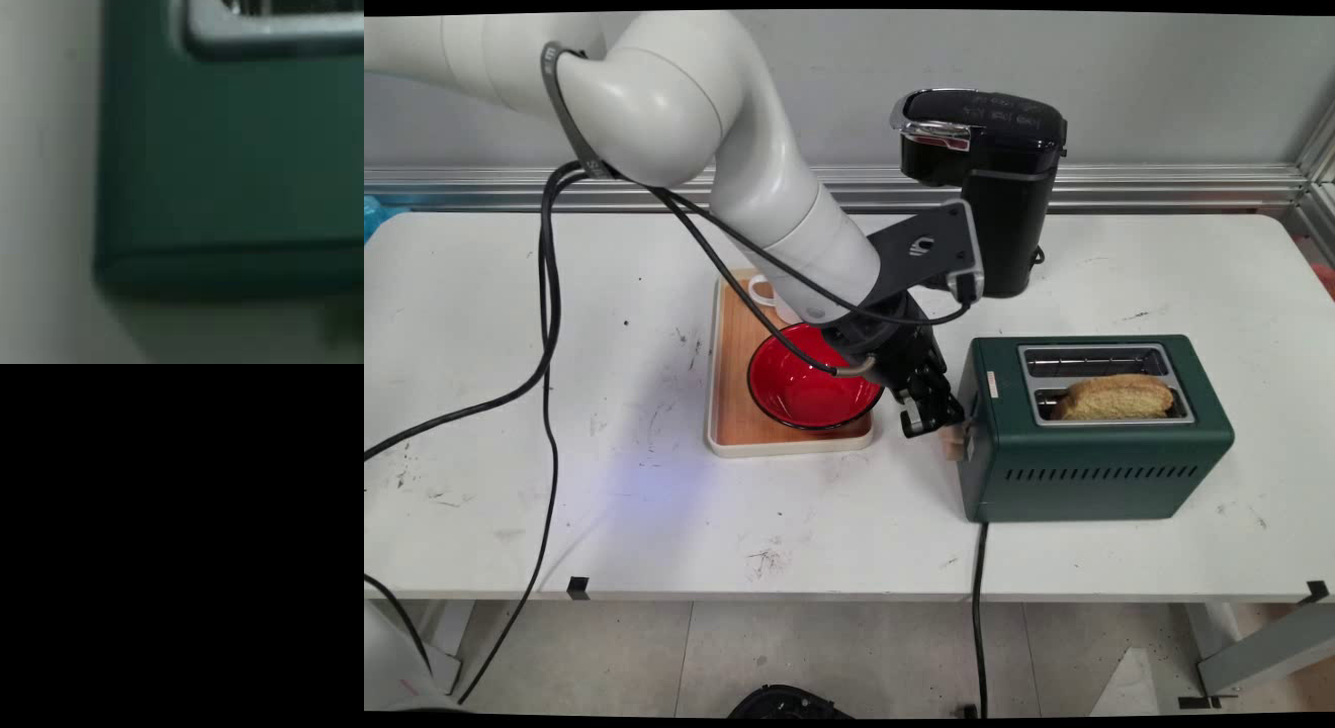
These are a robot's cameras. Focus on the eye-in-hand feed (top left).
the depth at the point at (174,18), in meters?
0.177 meters
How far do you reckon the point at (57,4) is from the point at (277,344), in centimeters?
19.7 centimeters
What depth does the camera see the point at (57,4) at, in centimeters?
36.6 centimeters
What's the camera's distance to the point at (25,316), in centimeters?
33.0 centimeters
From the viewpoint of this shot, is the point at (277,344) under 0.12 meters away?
No
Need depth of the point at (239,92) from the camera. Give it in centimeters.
17.2 centimeters
